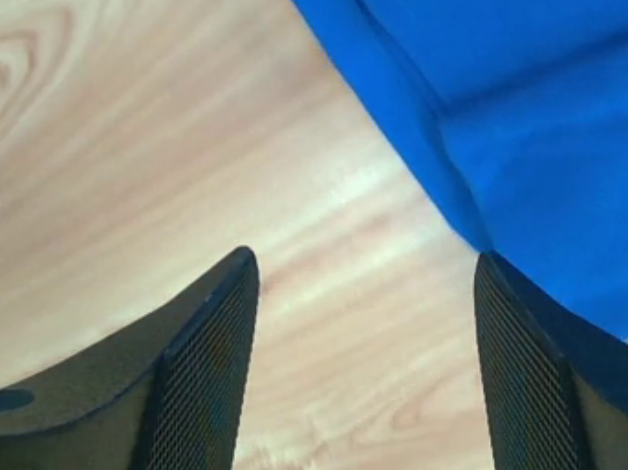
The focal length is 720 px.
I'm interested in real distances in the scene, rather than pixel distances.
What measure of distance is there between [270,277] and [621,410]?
0.22 m

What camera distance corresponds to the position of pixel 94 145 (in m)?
0.27

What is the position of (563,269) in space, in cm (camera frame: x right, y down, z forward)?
(9.0, 1.3, 25.2)

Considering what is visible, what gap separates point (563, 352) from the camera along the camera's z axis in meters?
0.09

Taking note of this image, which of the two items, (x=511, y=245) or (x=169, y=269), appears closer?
(x=511, y=245)

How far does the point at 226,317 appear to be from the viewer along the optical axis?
119mm

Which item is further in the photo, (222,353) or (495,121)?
(495,121)

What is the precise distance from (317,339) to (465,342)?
0.06 m

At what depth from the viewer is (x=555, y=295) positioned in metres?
0.26

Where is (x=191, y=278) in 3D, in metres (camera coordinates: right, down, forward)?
(-0.048, 0.017, 0.289)

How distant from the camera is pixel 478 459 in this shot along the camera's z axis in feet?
1.02

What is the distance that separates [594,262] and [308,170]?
107mm

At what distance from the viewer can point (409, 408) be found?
0.998 feet

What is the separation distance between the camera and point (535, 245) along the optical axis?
250mm

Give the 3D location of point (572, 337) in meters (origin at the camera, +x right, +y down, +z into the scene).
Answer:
(0.035, 0.014, 0.096)

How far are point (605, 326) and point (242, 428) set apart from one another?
6.26 inches

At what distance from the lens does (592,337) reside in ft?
0.32

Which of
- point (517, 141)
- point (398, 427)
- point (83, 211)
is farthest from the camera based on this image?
point (398, 427)

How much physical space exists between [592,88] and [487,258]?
10.6cm

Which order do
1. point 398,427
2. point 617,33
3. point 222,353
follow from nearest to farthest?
point 222,353, point 617,33, point 398,427

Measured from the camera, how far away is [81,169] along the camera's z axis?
27.2 centimetres

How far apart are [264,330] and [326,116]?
96mm
